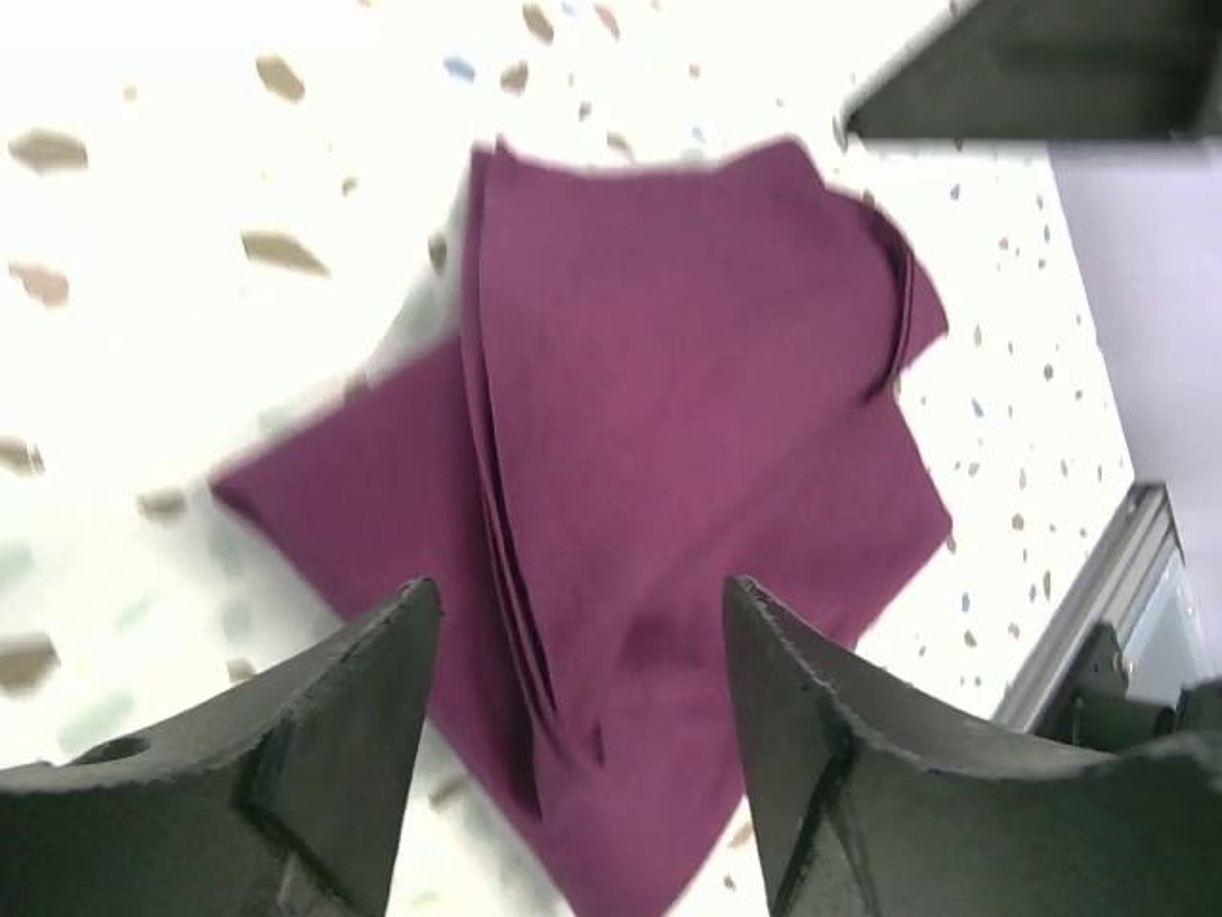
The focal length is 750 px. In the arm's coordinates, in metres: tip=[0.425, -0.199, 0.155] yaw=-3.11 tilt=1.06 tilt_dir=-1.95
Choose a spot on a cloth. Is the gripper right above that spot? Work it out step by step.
Cloth: at (659, 415)
Spot straight below the gripper: (397, 564)
Gap right in the picture ≈ 0.080 m
Gap up in the picture ≈ 0.051 m
Picture right, in the arm's axes = (cos(yaw), sin(yaw)) = (cos(-3.11), sin(-3.11)) = (-1.000, -0.032)
Picture up, in the arm's axes = (-sin(yaw), cos(yaw)) = (0.032, -1.000)
Move = gap right × picture right + gap up × picture up = 0.080 × (-1.000, -0.032) + 0.051 × (0.032, -1.000) = (-0.078, -0.054) m
Target = tip + move = (0.425, -0.199) + (-0.078, -0.054) = (0.347, -0.253) m
Distance to move = √((-0.078)² + (-0.054)²) = 0.095 m
Lined up (within 0.02 m)? 0.095 ≥ 0.02, so no
